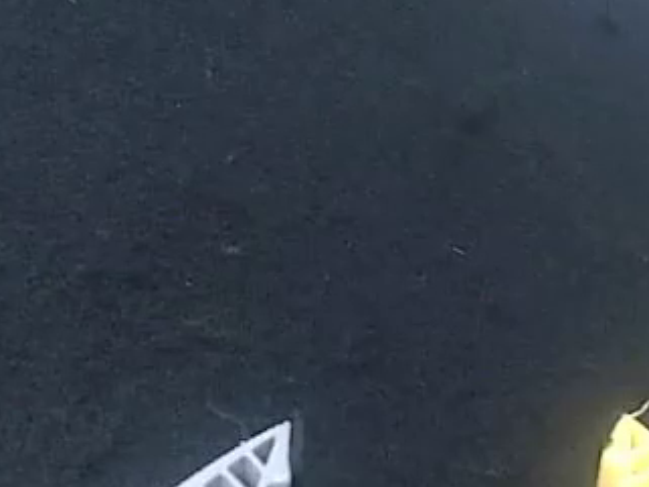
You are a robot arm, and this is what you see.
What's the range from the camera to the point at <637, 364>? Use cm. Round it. approximately 25 cm
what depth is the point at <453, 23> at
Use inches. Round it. approximately 14 in
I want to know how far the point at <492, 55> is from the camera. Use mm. approximately 341 mm
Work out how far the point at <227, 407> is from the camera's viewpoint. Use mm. approximately 222 mm
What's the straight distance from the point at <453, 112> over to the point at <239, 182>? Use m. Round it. approximately 0.08 m
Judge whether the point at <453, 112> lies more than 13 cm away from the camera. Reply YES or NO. YES
